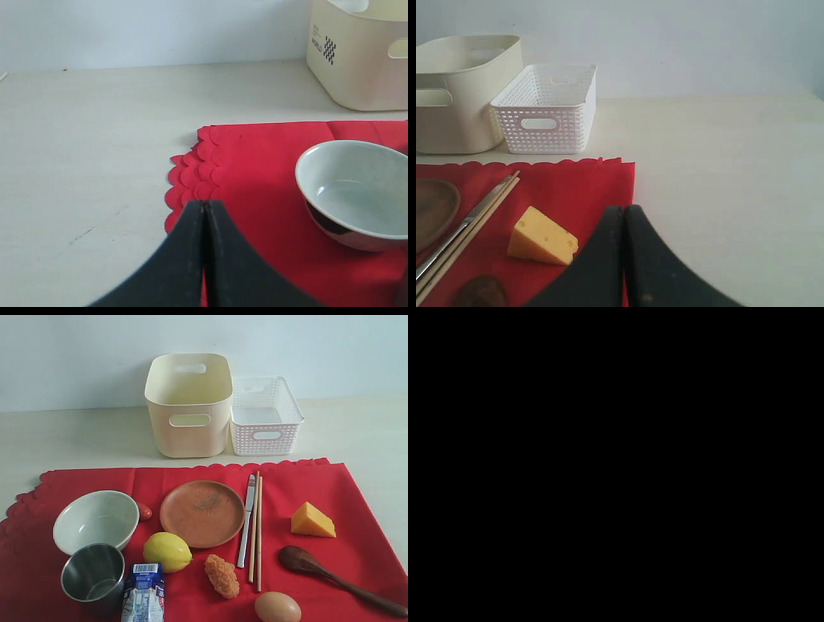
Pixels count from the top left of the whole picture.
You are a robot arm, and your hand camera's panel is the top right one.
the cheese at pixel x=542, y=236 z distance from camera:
327 mm.
